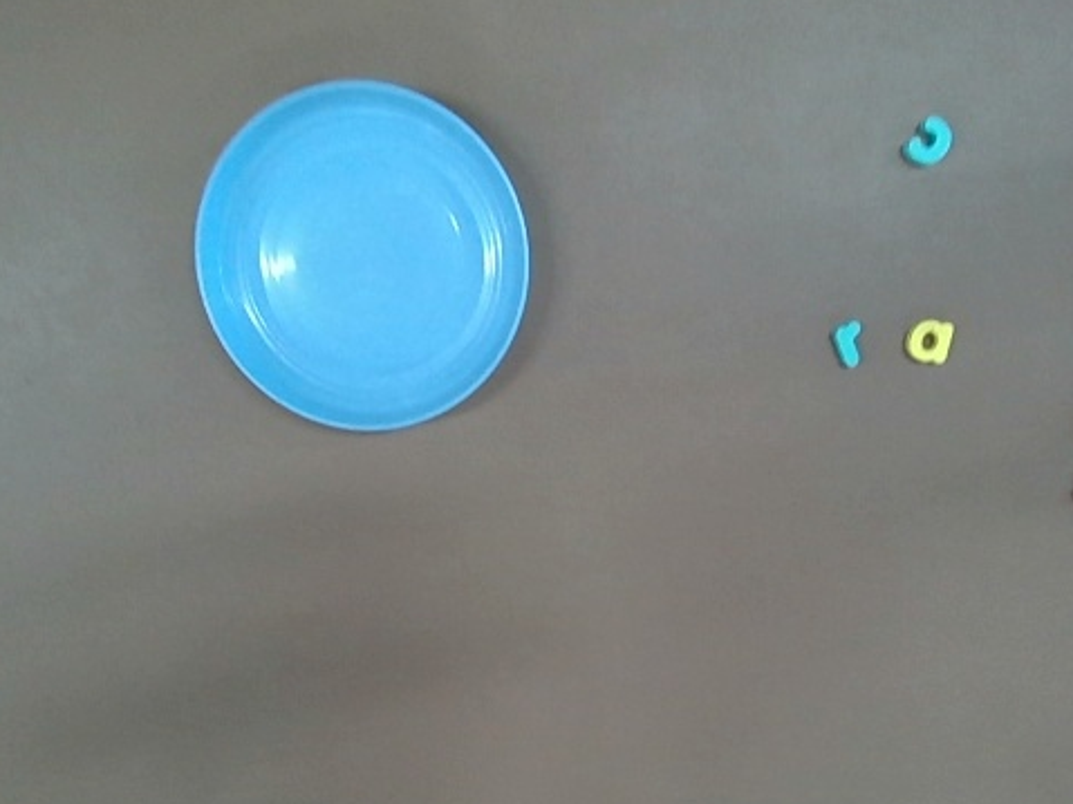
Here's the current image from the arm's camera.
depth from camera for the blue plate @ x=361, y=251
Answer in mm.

Looks like 524 millimeters.

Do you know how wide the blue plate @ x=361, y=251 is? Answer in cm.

I'd say 20 centimeters.

